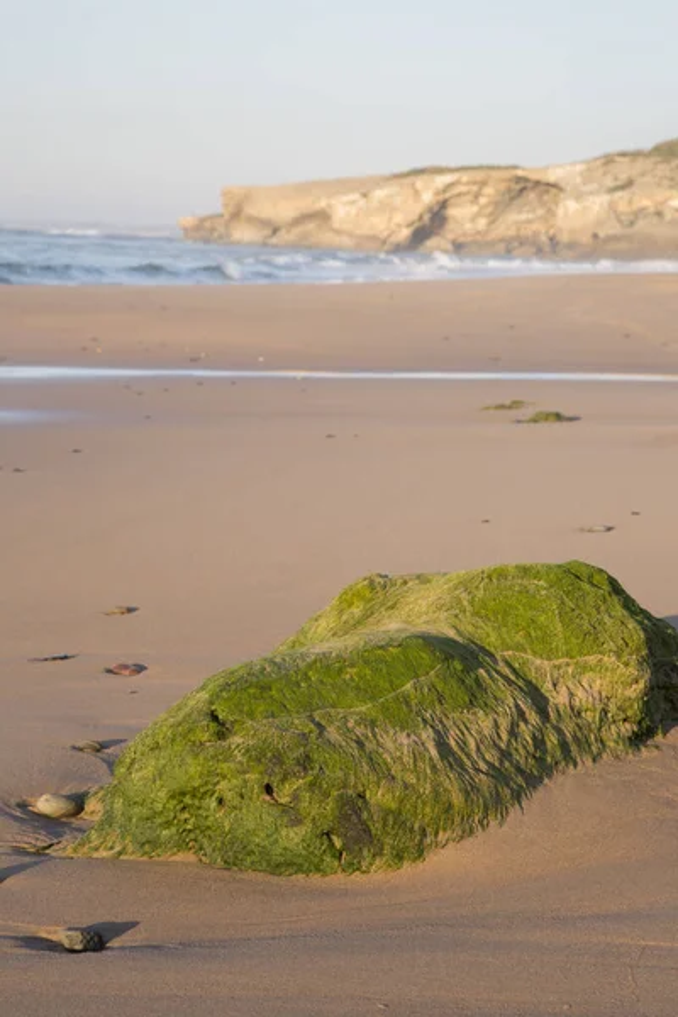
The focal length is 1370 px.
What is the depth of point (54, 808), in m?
3.47
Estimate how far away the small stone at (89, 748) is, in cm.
389.1
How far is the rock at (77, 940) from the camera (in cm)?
255.5
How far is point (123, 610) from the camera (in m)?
5.55
